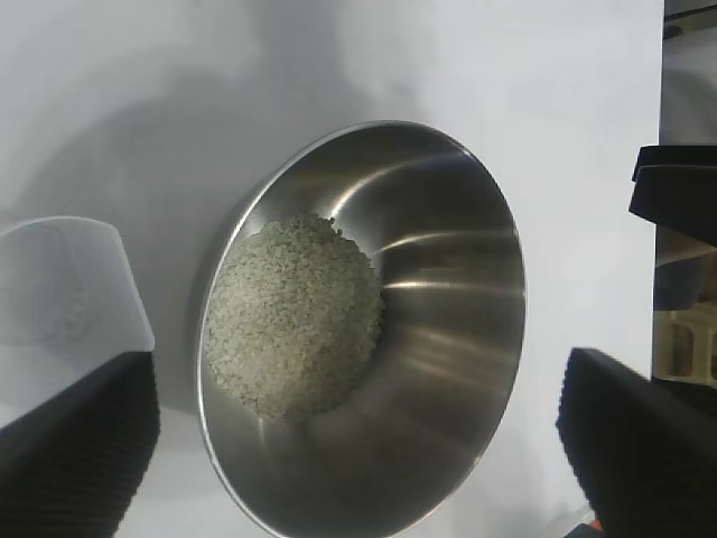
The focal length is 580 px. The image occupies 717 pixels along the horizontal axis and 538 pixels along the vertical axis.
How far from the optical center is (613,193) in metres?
0.605

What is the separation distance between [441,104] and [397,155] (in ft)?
0.424

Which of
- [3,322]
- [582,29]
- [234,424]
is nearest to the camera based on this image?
[3,322]

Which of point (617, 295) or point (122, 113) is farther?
point (617, 295)

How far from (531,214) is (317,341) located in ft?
0.802

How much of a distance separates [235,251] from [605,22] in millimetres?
452

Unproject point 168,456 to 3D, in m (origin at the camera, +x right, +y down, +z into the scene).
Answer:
(-0.112, 0.114, 0.329)

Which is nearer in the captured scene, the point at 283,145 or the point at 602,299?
the point at 283,145

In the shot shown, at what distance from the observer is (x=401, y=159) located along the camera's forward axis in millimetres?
338

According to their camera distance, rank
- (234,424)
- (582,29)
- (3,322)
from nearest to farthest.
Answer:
(3,322) → (234,424) → (582,29)

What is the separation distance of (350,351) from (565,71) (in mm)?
335

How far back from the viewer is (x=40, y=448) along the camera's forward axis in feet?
0.271

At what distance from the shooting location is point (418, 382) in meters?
0.388

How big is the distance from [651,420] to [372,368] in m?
0.321

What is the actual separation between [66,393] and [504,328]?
0.301 m

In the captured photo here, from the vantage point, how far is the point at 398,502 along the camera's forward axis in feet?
1.063

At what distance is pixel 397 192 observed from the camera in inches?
14.30

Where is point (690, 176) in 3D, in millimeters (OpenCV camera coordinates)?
(139, -33, 249)

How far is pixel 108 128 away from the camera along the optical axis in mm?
298

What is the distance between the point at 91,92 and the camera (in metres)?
0.292

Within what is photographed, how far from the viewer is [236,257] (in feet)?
1.124

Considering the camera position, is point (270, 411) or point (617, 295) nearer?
point (270, 411)

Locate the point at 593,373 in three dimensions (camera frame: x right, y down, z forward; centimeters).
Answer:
(4.3, 2.2, 10.9)
